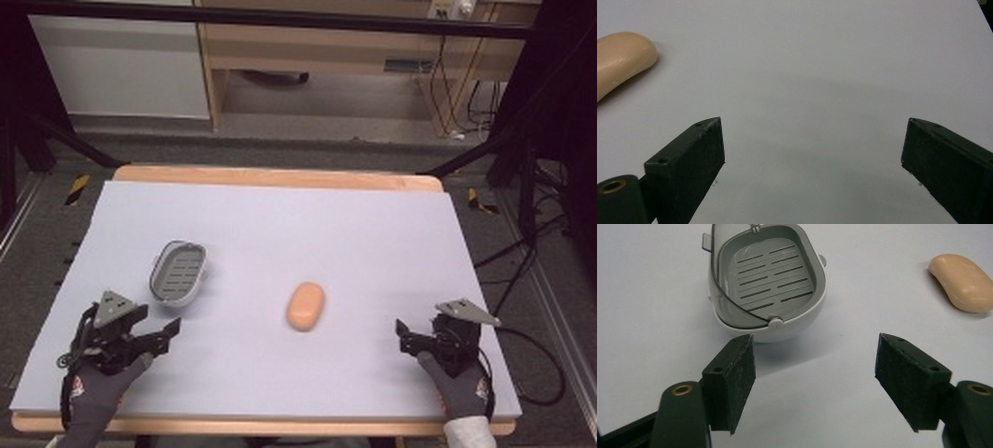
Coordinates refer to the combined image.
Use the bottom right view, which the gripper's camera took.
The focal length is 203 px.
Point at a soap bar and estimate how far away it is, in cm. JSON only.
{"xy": [968, 282], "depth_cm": 21.9}
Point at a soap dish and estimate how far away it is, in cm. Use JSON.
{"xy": [767, 280], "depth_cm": 17.9}
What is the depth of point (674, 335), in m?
0.173
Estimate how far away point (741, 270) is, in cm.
19.3
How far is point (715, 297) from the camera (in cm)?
15.6
